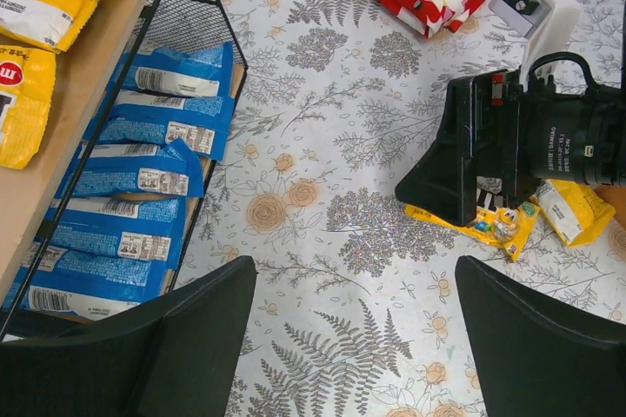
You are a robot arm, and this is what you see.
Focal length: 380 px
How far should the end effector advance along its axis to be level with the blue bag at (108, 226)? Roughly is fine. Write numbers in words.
Twelve centimetres
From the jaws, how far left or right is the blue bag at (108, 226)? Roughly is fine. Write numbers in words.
Left by twenty-three centimetres
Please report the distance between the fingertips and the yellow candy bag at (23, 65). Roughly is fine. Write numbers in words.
Twenty-one centimetres
